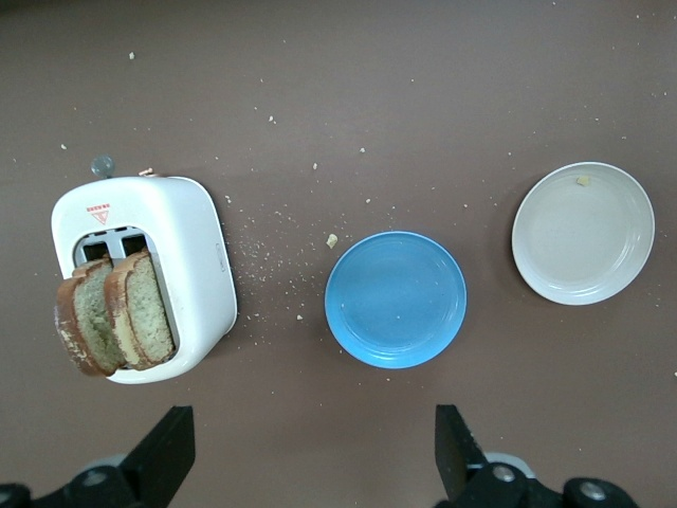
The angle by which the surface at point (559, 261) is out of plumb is 84 deg.
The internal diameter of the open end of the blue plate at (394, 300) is 7.3in.
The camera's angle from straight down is 9 deg.
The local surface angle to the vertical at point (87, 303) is 2 deg.
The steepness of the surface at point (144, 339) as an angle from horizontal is 85 deg.
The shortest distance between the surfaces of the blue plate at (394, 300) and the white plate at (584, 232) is 3.0in.
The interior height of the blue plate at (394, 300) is 0.7in.
